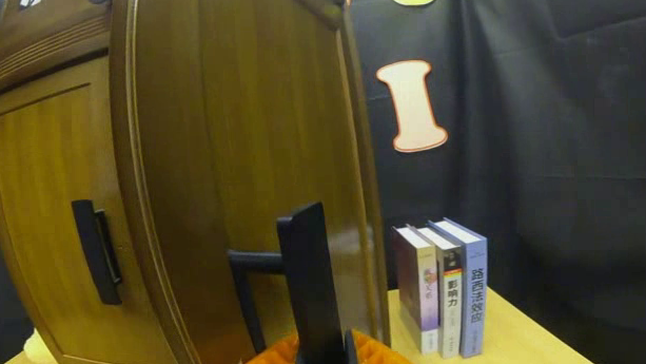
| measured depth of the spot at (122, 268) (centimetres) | 34.7 |
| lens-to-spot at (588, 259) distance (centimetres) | 55.3 |
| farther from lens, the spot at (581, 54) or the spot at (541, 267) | spot at (541, 267) |
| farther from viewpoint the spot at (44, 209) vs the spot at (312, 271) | spot at (44, 209) |
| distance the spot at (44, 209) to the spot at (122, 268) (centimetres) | 14.6 |
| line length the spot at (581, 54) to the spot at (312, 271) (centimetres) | 78.1 |
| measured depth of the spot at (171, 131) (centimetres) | 12.4 |
